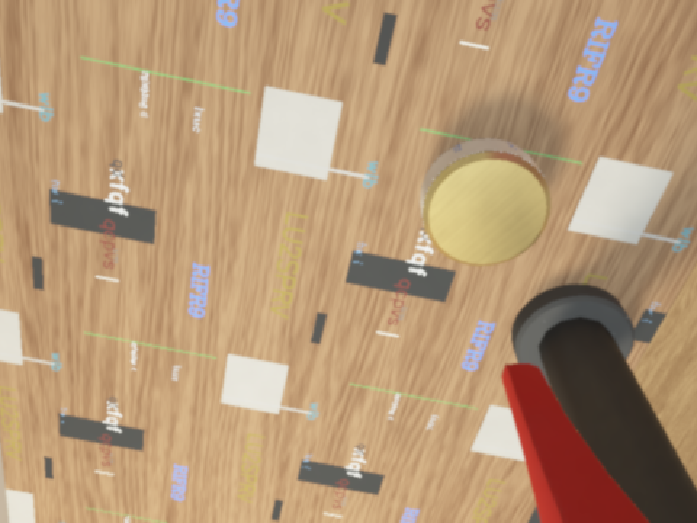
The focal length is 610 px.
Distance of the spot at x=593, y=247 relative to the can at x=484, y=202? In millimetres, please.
110 millimetres

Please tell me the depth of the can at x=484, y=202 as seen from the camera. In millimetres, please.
408 millimetres

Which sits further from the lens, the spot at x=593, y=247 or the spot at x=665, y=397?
the spot at x=665, y=397

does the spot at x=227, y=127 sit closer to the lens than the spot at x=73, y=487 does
yes

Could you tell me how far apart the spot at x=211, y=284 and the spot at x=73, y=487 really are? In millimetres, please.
302 millimetres

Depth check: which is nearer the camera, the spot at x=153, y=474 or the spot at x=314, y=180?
the spot at x=314, y=180

